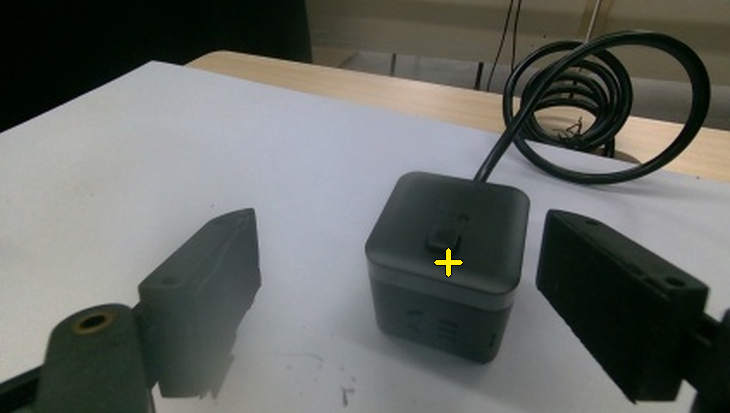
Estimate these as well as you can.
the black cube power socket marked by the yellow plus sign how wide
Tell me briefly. Maybe 0.058 m.
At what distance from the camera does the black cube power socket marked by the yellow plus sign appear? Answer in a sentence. That's 0.140 m.
